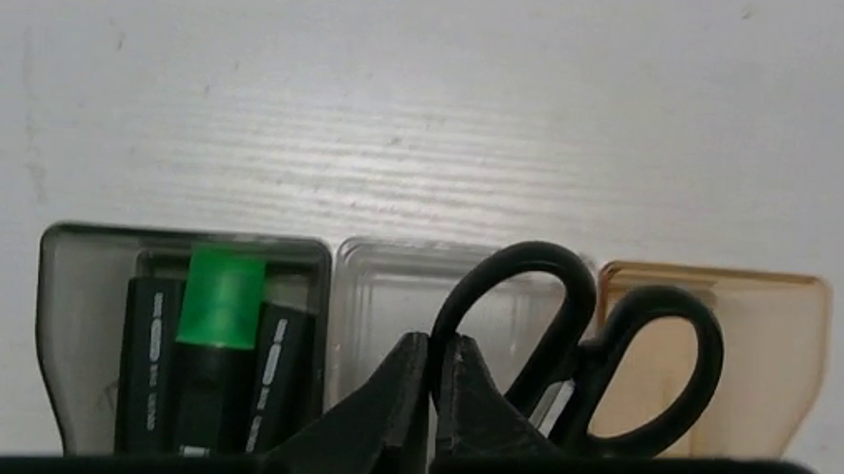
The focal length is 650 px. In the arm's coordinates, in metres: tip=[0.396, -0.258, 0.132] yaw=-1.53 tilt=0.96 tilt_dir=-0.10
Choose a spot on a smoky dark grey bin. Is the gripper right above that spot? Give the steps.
Smoky dark grey bin: pixel (58, 321)
Where the gripper would land: (394, 336)
Error right in the picture ≈ -0.102 m
Error up in the picture ≈ 0.006 m
Picture right, in the arm's axes = (cos(yaw), sin(yaw)) = (cos(-1.53), sin(-1.53)) = (0.041, -0.999)
Picture up, in the arm's axes = (-sin(yaw), cos(yaw)) = (0.999, 0.041)
Move = error right × picture right + error up × picture up = -0.102 × (0.041, -0.999) + 0.006 × (0.999, 0.041) = (0.002, 0.102) m
Target = tip + move = (0.396, -0.258) + (0.002, 0.102) = (0.398, -0.156) m
Length of the move = √(0.002² + 0.102²) = 0.102 m
Lined up (within 0.02 m)? 0.102 ≥ 0.02, so no
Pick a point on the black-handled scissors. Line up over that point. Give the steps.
Black-handled scissors: pixel (517, 258)
Where the gripper would land: (394, 336)
Error right in the picture ≈ 0.014 m
Error up in the picture ≈ 0.020 m
Picture right, in the arm's axes = (cos(yaw), sin(yaw)) = (cos(-1.53), sin(-1.53)) = (0.041, -0.999)
Picture up, in the arm's axes = (-sin(yaw), cos(yaw)) = (0.999, 0.041)
Move = error right × picture right + error up × picture up = 0.014 × (0.041, -0.999) + 0.020 × (0.999, 0.041) = (0.021, -0.013) m
Target = tip + move = (0.396, -0.258) + (0.021, -0.013) = (0.417, -0.271) m
Length of the move = √(0.021² + (-0.013)²) = 0.025 m
Lined up before the move (within 0.02 m)? 0.025 ≥ 0.02, so no
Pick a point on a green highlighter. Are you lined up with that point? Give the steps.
Green highlighter: pixel (221, 301)
Where the gripper would land: (394, 336)
Error right in the picture ≈ -0.062 m
Error up in the picture ≈ 0.013 m
Picture right, in the arm's axes = (cos(yaw), sin(yaw)) = (cos(-1.53), sin(-1.53)) = (0.041, -0.999)
Picture up, in the arm's axes = (-sin(yaw), cos(yaw)) = (0.999, 0.041)
Move = error right × picture right + error up × picture up = -0.062 × (0.041, -0.999) + 0.013 × (0.999, 0.041) = (0.010, 0.062) m
Target = tip + move = (0.396, -0.258) + (0.010, 0.062) = (0.406, -0.196) m
Length of the move = √(0.010² + 0.062²) = 0.063 m
Lined up (within 0.02 m)? 0.063 ≥ 0.02, so no
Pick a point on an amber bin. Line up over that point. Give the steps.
Amber bin: pixel (775, 340)
Where the gripper would land: (394, 336)
Error right in the picture ≈ 0.163 m
Error up in the picture ≈ -0.002 m
Picture right, in the arm's axes = (cos(yaw), sin(yaw)) = (cos(-1.53), sin(-1.53)) = (0.041, -0.999)
Picture up, in the arm's axes = (-sin(yaw), cos(yaw)) = (0.999, 0.041)
Move = error right × picture right + error up × picture up = 0.163 × (0.041, -0.999) + (-0.002) × (0.999, 0.041) = (0.005, -0.163) m
Target = tip + move = (0.396, -0.258) + (0.005, -0.163) = (0.401, -0.421) m
Length of the move = √(0.005² + (-0.163)²) = 0.163 m
Lined up before the move (within 0.02 m)? 0.163 ≥ 0.02, so no
